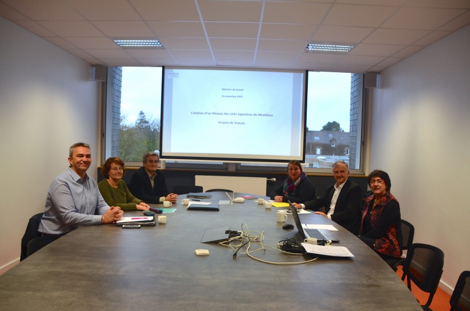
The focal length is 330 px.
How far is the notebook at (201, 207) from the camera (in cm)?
346.9
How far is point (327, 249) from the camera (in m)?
2.105
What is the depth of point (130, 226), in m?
2.600
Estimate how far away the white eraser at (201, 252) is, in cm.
202.1
